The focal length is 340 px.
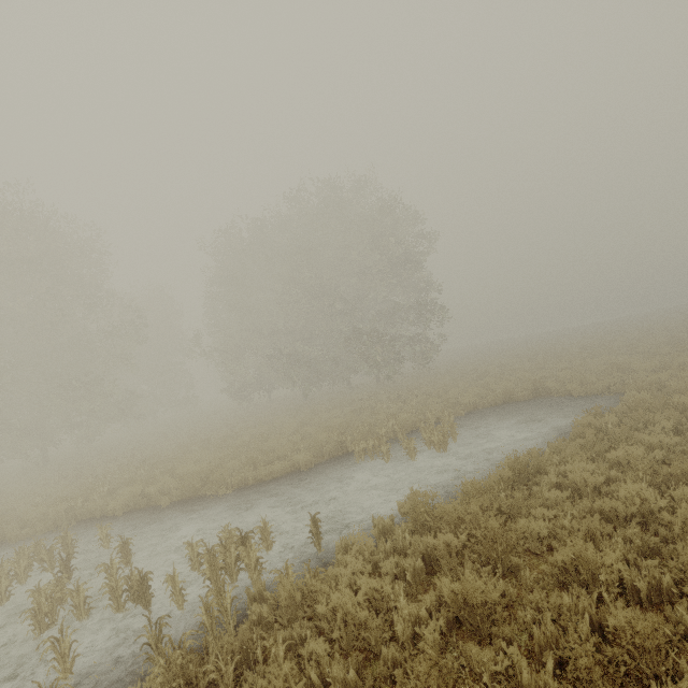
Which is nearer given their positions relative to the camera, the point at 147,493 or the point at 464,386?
the point at 147,493

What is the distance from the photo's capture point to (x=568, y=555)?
4.55 meters

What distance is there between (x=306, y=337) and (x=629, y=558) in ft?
77.8

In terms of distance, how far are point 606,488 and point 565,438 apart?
406 cm

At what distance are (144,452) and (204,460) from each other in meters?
7.25

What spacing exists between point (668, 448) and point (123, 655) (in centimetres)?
1098

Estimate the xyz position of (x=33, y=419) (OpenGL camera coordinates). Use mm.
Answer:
(-21060, -5146, -23359)

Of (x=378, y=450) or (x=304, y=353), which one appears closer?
(x=378, y=450)

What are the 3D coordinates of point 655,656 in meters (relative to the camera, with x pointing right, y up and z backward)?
(2.88, -2.89, -3.18)

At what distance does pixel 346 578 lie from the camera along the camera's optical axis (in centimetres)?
512

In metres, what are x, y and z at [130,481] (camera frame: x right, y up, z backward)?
(-8.58, -5.51, -13.83)

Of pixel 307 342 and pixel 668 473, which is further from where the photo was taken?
pixel 307 342

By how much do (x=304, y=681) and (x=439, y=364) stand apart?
1321 inches

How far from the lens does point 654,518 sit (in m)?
5.57

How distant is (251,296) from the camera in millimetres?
28500

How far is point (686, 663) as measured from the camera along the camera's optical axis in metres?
3.12

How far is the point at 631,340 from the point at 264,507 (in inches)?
1076

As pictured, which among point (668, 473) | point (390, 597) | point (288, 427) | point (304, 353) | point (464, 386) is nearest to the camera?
point (390, 597)

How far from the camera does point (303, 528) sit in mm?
8180

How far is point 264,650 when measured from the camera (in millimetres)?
4688

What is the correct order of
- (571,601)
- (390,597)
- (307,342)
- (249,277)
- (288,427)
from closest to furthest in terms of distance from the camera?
(571,601) < (390,597) < (288,427) < (307,342) < (249,277)

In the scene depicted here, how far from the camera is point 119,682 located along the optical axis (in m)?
4.76

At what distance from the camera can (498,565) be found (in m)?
4.66
